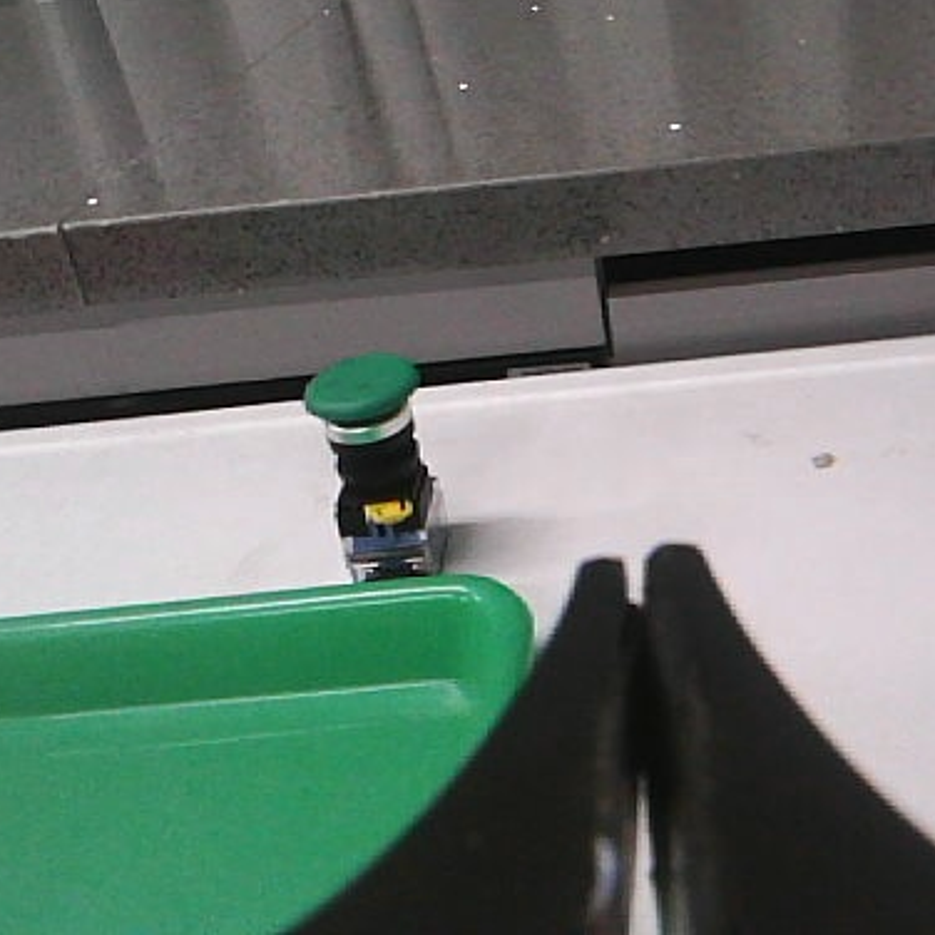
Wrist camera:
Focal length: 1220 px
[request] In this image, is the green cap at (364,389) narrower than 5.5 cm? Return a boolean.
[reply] true
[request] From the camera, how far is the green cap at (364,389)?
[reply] roughly 405 mm
